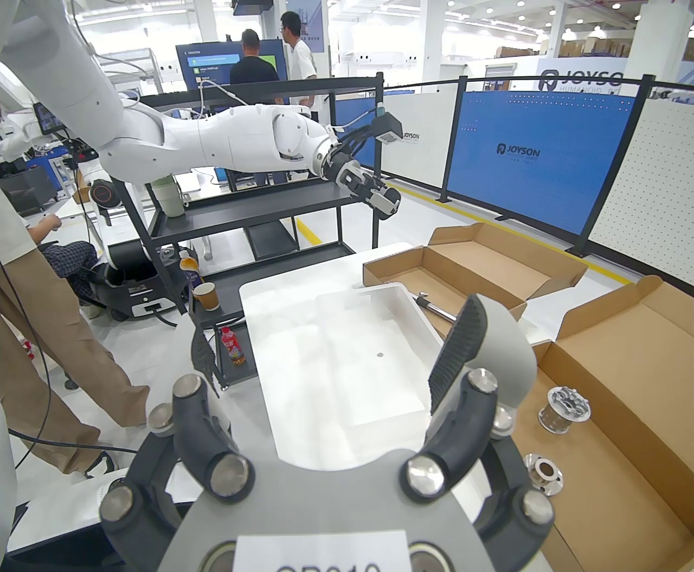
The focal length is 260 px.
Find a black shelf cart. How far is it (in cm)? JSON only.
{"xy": [244, 212], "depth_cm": 95.7}
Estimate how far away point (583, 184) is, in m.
1.725
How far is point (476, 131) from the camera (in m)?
2.361
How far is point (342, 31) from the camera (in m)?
3.855
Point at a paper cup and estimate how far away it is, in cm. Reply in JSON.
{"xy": [206, 297], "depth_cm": 107.7}
